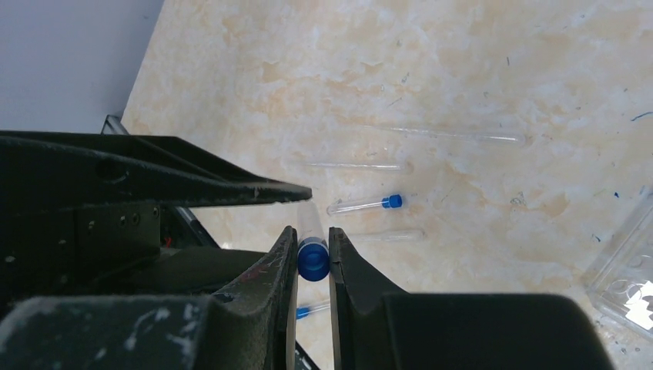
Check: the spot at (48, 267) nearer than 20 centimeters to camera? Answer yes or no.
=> yes
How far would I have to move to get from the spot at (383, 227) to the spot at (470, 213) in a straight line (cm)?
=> roughly 8.4 centimeters
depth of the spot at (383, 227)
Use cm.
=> roughly 33.6 centimeters
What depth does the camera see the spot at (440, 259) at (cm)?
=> roughly 30.3 centimeters
